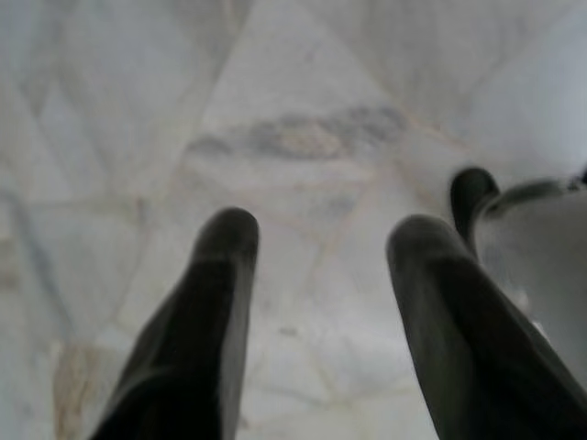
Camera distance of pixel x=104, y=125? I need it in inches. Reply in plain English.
It's roughly 30 inches from the lens.
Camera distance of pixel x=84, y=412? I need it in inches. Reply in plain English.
It's roughly 34 inches from the lens.
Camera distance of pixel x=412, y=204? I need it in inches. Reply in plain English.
It's roughly 24 inches from the lens.
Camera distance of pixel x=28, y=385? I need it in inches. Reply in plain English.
It's roughly 35 inches from the lens.
